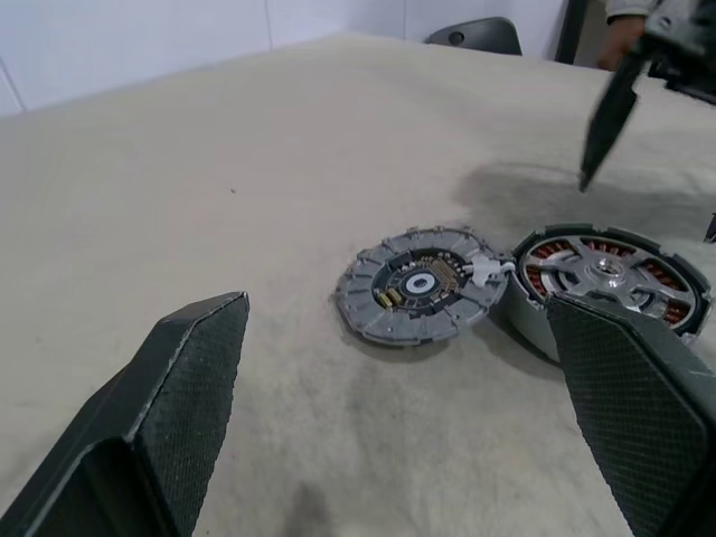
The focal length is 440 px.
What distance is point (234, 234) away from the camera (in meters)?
0.309

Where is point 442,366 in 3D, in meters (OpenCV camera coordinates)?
(0.039, 0.047, 0.212)

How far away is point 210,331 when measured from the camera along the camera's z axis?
0.081 m

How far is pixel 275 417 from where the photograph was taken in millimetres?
192

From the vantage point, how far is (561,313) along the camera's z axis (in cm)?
9.9

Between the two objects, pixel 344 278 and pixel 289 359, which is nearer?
pixel 289 359

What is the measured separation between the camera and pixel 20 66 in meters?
0.535

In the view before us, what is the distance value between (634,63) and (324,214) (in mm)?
207

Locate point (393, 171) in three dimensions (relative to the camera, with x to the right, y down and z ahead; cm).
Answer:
(2.6, -8.3, 37.3)

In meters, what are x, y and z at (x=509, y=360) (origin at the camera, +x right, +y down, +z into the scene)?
(0.072, 0.045, 0.213)

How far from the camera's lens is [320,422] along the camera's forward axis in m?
0.190

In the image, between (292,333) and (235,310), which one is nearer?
(235,310)

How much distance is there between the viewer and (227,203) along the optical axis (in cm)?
34.4

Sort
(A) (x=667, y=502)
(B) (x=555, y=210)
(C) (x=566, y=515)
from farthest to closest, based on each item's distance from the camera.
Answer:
(B) (x=555, y=210) > (C) (x=566, y=515) > (A) (x=667, y=502)

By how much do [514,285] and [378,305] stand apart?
6.9 cm

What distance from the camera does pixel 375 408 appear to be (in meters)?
0.195

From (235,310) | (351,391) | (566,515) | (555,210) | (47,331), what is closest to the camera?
(235,310)

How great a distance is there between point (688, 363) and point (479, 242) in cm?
18.6

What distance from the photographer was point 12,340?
0.237 metres

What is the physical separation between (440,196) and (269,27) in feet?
2.101

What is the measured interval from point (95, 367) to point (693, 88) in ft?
1.107

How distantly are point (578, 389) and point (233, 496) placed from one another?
0.136 meters

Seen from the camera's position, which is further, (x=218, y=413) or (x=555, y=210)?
(x=555, y=210)
